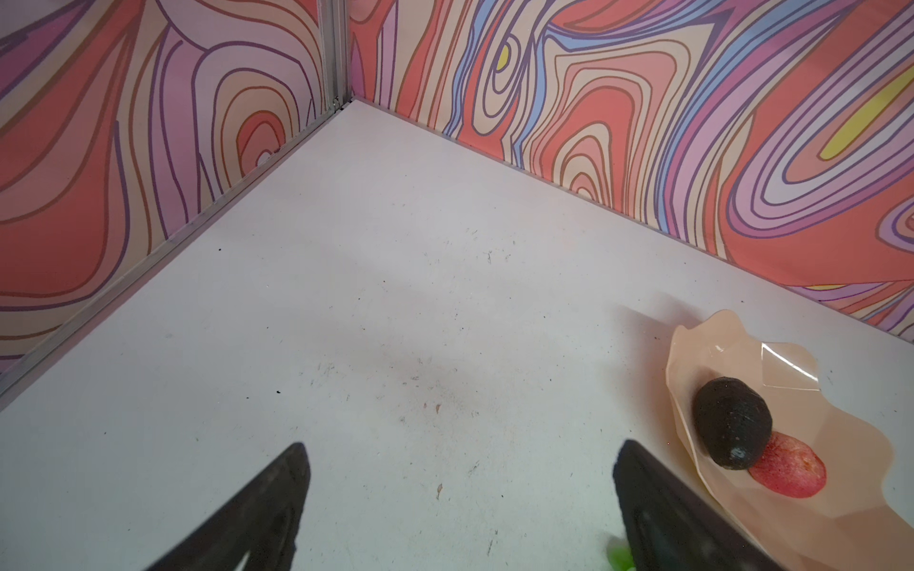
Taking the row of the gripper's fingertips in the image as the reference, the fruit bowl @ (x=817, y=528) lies below it.
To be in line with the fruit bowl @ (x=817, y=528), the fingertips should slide 35.0 cm right.
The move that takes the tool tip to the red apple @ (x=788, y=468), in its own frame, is 32.5 cm right, 20.6 cm down and 13.7 cm forward.
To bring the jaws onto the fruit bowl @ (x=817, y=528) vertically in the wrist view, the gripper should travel 25.2 cm down.
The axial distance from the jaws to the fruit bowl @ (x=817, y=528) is 11.0 cm.
